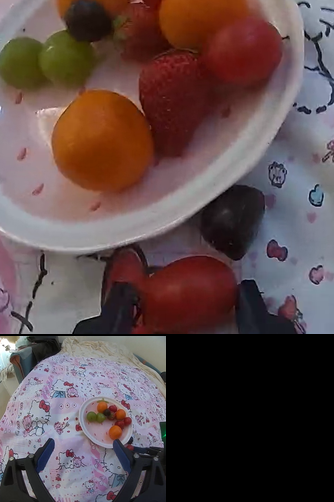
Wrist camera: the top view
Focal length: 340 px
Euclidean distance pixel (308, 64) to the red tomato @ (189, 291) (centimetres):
11.5
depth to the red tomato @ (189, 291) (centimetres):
11.0
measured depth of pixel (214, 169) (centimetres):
12.7
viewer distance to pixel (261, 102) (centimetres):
13.1
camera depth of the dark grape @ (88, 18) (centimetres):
15.8
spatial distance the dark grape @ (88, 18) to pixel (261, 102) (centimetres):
9.6
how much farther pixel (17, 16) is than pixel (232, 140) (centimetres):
6.9
